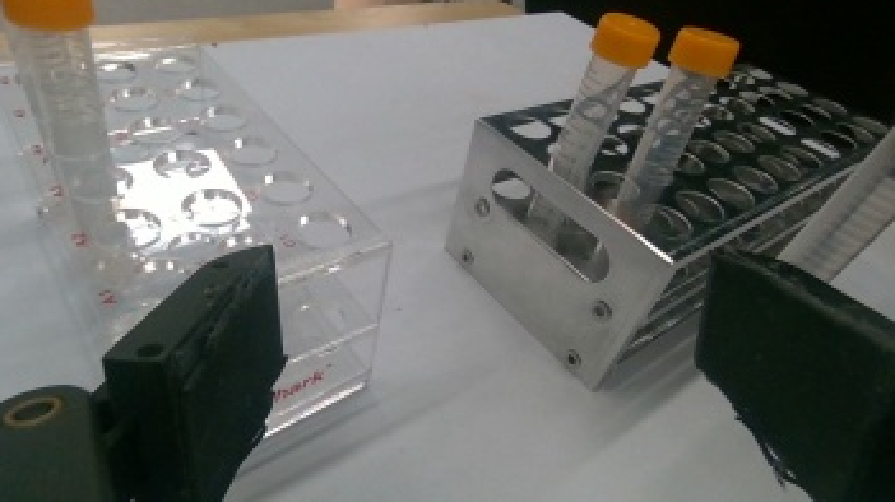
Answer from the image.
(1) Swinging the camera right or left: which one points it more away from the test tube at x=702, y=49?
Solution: left
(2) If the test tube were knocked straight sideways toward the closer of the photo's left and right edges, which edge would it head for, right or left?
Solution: right
